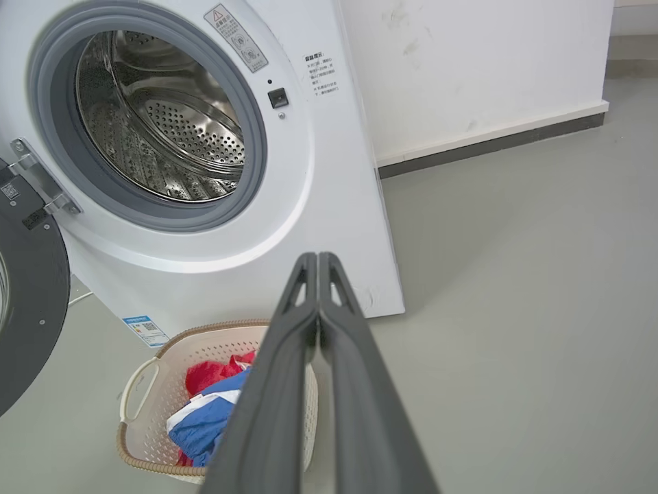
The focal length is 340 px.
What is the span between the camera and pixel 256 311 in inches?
27.07

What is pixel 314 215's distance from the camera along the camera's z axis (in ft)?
1.74

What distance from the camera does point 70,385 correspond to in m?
0.83

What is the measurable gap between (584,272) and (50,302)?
961 millimetres

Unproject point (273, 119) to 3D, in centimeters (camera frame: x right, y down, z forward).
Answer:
(-7.6, -17.3, 45.5)

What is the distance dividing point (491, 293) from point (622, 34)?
4.192 feet

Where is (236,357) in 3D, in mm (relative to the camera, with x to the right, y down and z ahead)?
(-177, 208, 635)

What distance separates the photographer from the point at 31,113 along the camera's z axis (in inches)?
18.13

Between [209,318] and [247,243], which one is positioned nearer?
[247,243]

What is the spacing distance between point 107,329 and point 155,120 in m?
0.62

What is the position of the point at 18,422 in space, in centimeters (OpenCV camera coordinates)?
(-78.0, 44.2, 78.7)

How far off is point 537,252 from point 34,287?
3.082 feet

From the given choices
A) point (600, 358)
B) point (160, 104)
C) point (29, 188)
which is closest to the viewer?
point (29, 188)

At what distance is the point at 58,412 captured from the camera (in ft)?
2.54

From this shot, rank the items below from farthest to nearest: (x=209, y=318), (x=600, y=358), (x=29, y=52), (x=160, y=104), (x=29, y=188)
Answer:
(x=160, y=104) > (x=209, y=318) > (x=600, y=358) > (x=29, y=188) > (x=29, y=52)

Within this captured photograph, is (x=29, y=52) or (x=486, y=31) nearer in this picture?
(x=29, y=52)

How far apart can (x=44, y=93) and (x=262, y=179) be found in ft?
1.06

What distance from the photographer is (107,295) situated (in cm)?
67.6

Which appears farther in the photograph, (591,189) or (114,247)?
(591,189)

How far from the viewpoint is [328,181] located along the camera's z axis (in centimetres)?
49.2

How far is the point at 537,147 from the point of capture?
1034 mm

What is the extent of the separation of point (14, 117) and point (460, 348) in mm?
819

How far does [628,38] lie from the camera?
1.25 meters
